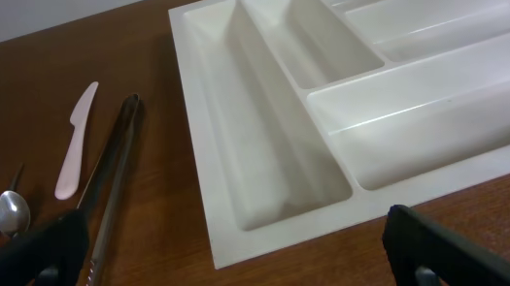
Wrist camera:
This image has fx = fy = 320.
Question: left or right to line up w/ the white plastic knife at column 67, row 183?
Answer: Left

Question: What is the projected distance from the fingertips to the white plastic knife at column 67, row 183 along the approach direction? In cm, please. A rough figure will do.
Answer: ~16cm

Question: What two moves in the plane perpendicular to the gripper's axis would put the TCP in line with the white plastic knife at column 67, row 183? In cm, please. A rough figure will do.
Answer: Left 16cm, then down 12cm

